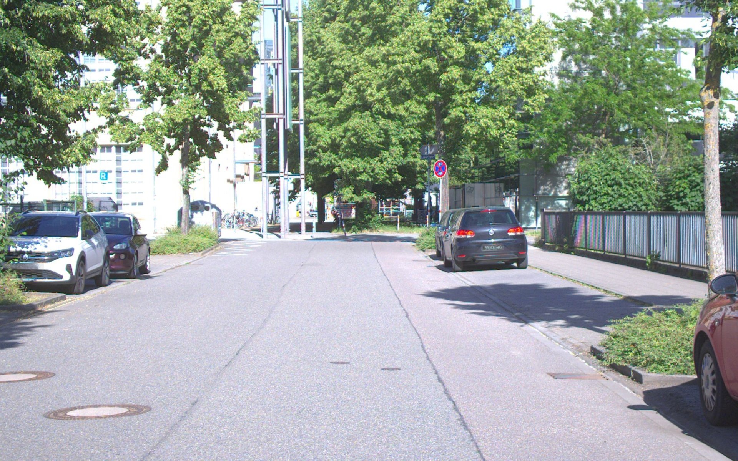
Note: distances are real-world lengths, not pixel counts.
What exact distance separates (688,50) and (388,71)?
23.8 m

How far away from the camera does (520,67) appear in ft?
141

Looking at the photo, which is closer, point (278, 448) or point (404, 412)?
point (278, 448)

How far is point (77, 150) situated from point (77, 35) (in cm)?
212

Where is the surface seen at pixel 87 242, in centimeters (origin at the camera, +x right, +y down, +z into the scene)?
(-506, 31, 2387)

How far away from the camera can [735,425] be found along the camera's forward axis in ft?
28.9

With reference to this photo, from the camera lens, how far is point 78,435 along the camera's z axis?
8.71m

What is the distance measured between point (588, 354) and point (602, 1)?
169 ft

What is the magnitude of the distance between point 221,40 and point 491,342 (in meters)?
31.3

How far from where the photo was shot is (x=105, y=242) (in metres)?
25.2

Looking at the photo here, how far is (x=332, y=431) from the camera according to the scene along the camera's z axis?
349 inches

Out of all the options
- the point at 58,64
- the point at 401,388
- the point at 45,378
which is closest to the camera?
the point at 401,388

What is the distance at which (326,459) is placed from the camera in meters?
7.93

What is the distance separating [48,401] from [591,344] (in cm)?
633

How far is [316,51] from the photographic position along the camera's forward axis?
7003 centimetres

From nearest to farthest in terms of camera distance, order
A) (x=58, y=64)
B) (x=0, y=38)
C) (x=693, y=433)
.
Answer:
(x=693, y=433) → (x=0, y=38) → (x=58, y=64)

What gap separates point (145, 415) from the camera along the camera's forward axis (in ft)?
31.1

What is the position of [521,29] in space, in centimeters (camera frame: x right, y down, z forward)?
(514, -648, 4361)

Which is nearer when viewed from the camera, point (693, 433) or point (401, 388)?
point (693, 433)

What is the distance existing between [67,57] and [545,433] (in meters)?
15.2

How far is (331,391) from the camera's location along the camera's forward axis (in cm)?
1079

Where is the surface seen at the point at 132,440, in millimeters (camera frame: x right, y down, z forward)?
(-1517, 1378, 8530)

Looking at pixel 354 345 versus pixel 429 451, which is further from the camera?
pixel 354 345
